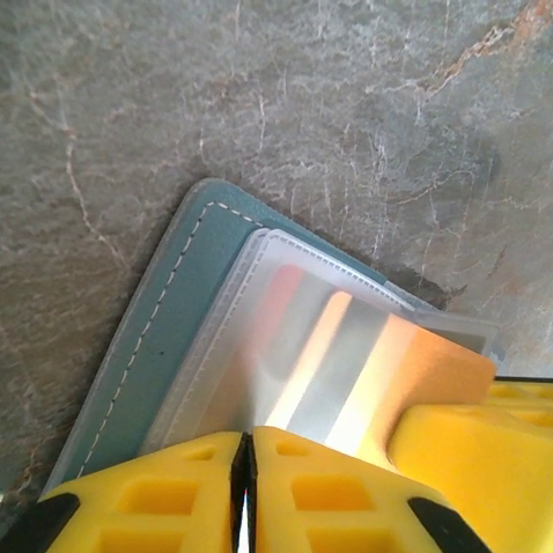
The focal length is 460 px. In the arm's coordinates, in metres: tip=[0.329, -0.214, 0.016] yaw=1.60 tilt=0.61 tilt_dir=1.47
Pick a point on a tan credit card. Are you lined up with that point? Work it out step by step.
Tan credit card: pixel (436, 373)
Spot straight below the gripper: (220, 424)
Offset right in the image ≈ 0.054 m
Offset up in the image ≈ -0.002 m
Image right, in the arm's axes = (cos(yaw), sin(yaw)) = (cos(1.60), sin(1.60)) = (-0.029, 1.000)
Image up, in the arm's axes = (-sin(yaw), cos(yaw)) = (-1.000, -0.029)
Move = offset right × image right + offset up × image up = 0.054 × (-0.029, 1.000) + (-0.002) × (-1.000, -0.029) = (0.000, 0.054) m
Target = tip + move = (0.329, -0.214) + (0.000, 0.054) = (0.329, -0.160) m
Length of the move = √(0.000² + 0.054²) = 0.054 m
Lined up (within 0.02 m)? 0.054 ≥ 0.02, so no
